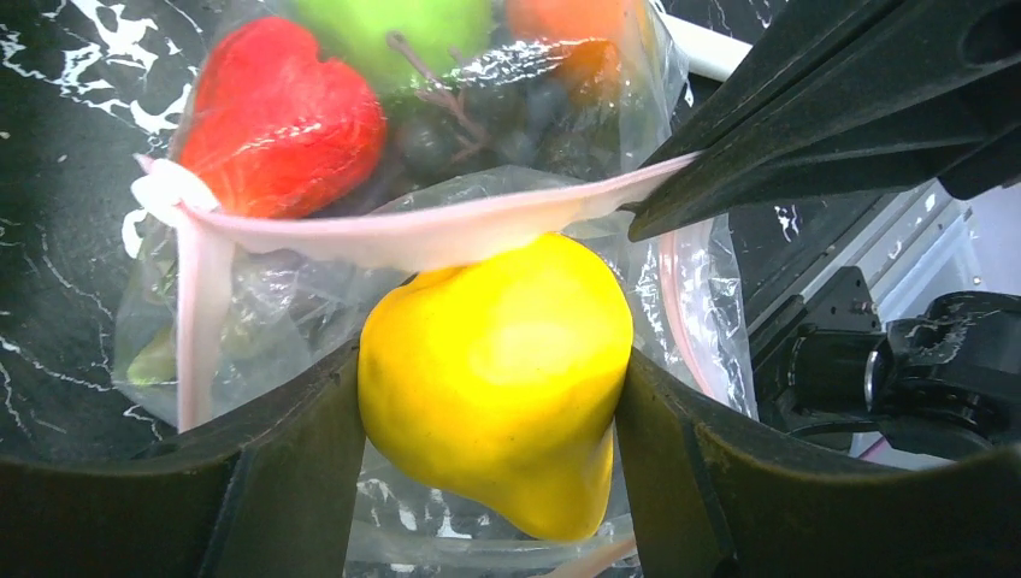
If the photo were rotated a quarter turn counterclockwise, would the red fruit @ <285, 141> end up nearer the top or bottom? Bottom.
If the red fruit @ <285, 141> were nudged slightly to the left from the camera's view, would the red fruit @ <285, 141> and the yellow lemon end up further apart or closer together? Further apart.
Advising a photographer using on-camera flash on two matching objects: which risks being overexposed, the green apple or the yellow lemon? The yellow lemon.
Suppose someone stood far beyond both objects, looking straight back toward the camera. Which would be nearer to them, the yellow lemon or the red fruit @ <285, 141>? The red fruit.
